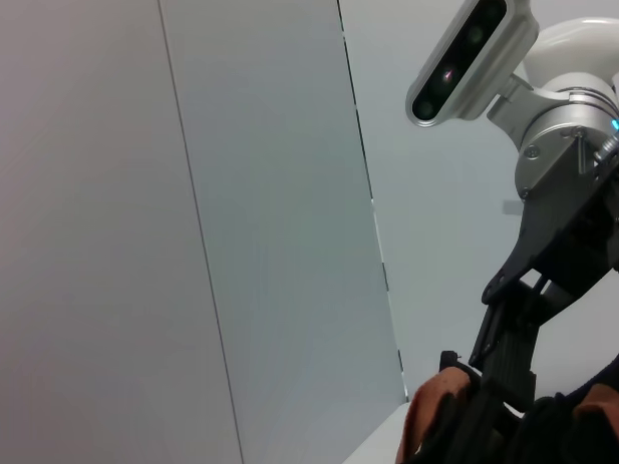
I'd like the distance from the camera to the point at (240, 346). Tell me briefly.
That's 62.8 cm.
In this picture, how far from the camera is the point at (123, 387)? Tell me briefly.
49.1 cm.
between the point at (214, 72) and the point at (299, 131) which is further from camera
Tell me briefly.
My answer is the point at (299, 131).
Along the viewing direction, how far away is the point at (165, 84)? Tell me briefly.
The camera is 57.1 cm from the point at (165, 84).
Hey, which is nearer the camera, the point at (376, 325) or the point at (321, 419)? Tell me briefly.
the point at (321, 419)
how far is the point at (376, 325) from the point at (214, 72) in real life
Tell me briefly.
46.0 cm or so.
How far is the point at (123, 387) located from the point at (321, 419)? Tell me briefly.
Approximately 32.5 cm.
